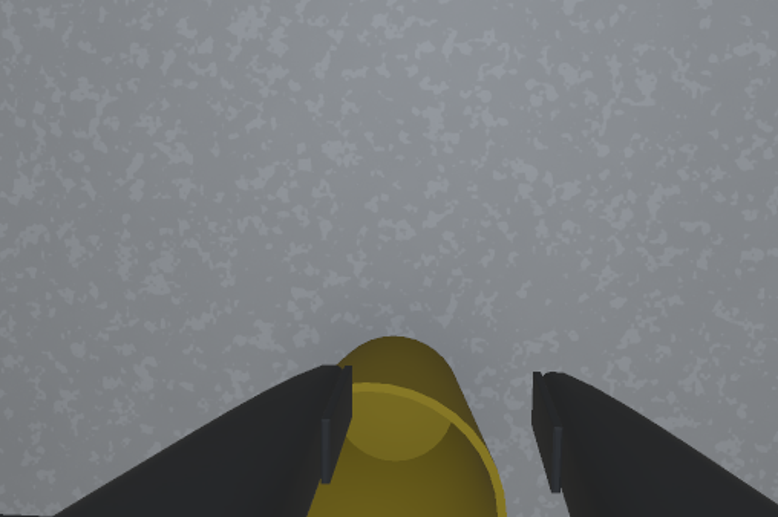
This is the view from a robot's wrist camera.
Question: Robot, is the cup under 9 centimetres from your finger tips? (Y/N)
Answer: N

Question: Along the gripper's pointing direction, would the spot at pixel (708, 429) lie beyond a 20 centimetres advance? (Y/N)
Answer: N

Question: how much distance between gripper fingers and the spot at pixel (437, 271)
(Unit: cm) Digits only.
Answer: 14.8

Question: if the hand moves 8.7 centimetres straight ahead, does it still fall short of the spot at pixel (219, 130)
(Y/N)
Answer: Y

